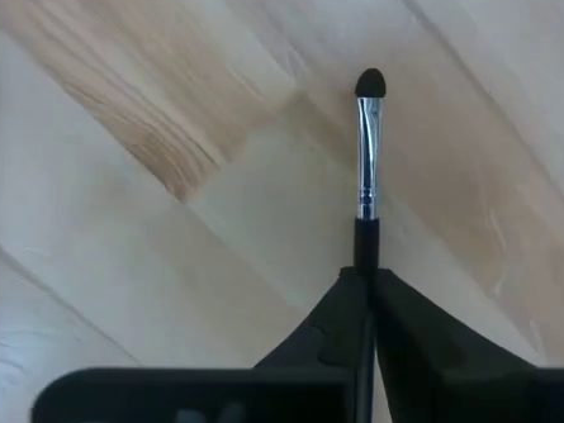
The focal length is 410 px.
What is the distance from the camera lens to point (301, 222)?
112 millimetres

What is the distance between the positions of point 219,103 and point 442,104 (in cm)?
5.7

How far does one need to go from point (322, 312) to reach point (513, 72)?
0.262 ft

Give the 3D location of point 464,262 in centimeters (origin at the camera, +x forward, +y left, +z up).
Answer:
(11.2, -5.2, -1.5)

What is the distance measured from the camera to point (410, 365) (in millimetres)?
70

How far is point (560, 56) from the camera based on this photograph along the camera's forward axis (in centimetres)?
9.9

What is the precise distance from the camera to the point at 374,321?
0.09 metres

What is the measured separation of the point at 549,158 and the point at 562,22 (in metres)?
0.04

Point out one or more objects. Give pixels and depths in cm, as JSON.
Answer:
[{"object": "slim brush", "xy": [366, 147], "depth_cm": 10.6}]

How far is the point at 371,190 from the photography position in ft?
0.35

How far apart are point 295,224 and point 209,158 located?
2.8cm

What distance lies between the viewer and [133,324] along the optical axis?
12.1cm

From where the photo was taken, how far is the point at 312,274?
0.12 m

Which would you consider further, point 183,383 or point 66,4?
point 66,4

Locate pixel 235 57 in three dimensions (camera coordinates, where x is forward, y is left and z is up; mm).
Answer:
(104, 11, 38)

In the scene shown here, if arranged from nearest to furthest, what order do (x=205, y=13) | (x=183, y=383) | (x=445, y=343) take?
(x=183, y=383)
(x=445, y=343)
(x=205, y=13)

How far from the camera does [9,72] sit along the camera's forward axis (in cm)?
10.8

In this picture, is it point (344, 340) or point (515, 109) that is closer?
point (344, 340)
